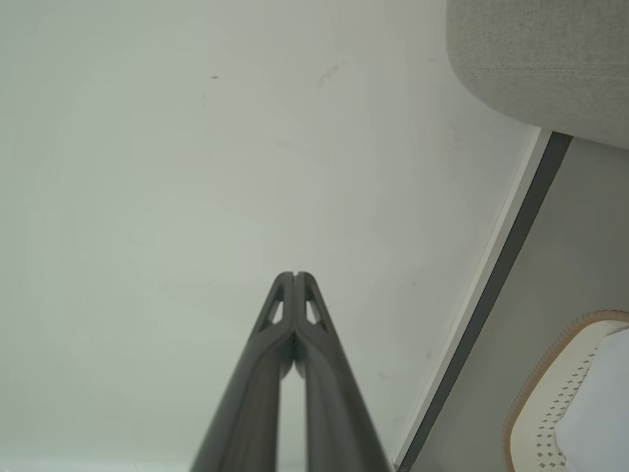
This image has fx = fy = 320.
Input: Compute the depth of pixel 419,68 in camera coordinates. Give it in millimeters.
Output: 504
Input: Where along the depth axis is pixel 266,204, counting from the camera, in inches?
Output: 22.2
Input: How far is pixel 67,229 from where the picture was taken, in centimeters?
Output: 54.1
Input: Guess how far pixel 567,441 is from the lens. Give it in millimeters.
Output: 426
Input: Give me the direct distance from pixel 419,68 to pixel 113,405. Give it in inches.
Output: 38.7
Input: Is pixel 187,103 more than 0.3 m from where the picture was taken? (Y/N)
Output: Y
